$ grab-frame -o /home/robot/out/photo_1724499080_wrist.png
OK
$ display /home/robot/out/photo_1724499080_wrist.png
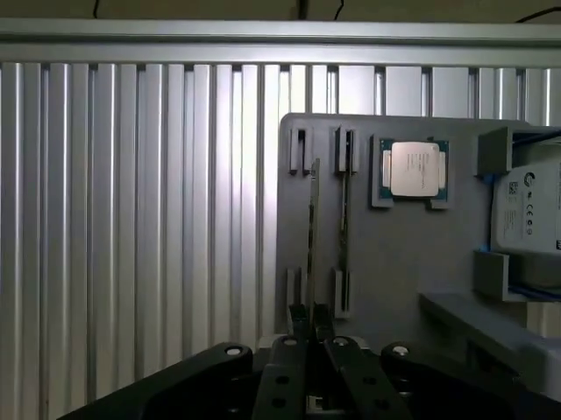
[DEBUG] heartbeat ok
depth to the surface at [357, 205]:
279 mm.
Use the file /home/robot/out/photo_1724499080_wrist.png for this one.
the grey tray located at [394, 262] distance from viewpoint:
278 mm.
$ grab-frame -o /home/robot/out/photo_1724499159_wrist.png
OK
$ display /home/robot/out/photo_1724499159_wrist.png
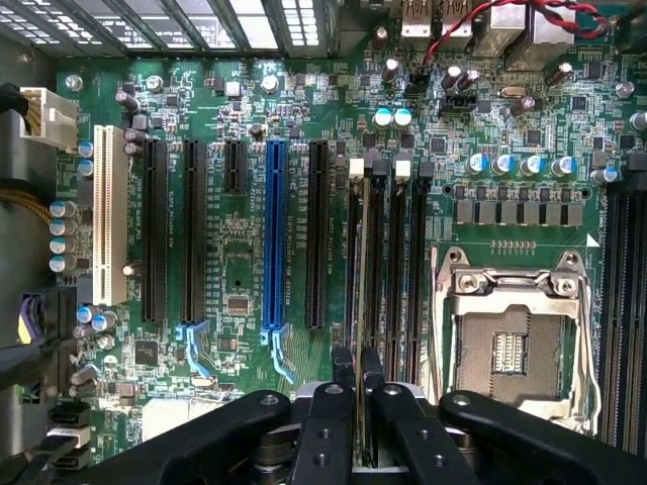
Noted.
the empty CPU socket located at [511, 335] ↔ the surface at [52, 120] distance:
238 mm.
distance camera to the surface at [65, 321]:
194 mm.
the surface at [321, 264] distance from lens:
189 mm.
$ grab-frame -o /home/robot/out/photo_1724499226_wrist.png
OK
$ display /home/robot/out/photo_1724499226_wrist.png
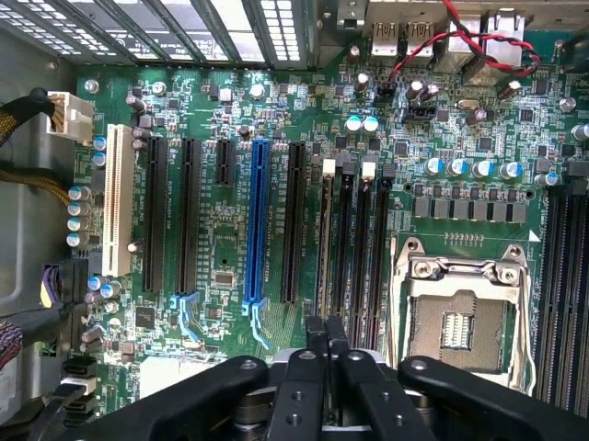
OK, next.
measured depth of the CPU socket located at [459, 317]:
201 mm.
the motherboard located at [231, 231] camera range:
212 mm.
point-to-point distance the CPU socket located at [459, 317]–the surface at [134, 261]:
191 mm.
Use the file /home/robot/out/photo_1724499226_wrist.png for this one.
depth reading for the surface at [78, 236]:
211 mm.
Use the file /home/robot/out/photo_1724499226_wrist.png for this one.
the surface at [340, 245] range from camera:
204 mm.
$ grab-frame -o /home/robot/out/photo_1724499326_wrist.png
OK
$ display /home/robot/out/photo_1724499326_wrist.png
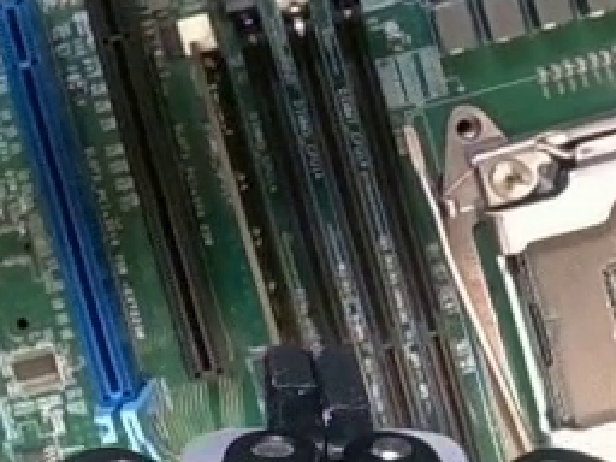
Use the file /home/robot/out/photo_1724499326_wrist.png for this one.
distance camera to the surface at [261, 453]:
115 mm.
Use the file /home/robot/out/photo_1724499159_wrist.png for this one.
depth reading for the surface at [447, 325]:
193 mm.
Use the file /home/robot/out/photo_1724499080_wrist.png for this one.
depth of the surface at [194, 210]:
287 mm.
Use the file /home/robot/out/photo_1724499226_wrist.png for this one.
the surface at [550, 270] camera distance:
195 mm.
